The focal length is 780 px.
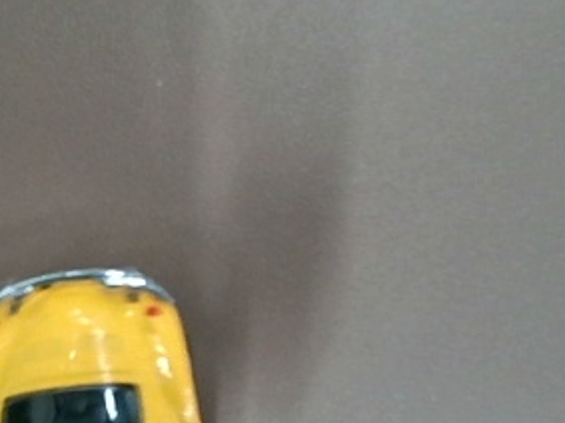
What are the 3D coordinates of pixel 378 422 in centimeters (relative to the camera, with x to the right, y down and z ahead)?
(2.0, 4.6, 17.1)

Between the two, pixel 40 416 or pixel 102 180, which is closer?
pixel 40 416

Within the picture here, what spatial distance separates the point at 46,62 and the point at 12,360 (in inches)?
2.38

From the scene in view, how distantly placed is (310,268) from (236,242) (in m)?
0.016

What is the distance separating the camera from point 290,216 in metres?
0.163

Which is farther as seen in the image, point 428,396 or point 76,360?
point 428,396

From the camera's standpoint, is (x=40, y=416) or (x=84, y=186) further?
(x=84, y=186)

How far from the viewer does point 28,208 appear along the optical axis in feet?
0.512

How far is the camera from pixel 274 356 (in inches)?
6.55

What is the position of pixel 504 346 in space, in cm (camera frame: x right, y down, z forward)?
(4.6, 2.9, 17.3)

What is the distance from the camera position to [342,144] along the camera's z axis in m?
0.163

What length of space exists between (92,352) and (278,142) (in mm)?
57

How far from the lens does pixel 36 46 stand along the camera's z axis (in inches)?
6.00

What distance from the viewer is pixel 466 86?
165 mm

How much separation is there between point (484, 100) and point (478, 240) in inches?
1.13

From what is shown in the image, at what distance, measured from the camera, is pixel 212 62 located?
0.158 metres

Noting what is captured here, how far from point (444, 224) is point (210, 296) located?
51mm

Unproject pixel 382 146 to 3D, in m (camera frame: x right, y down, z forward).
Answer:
(0.020, -0.013, 0.164)

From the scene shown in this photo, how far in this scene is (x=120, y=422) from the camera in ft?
0.437

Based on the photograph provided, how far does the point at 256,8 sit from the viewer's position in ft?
0.517
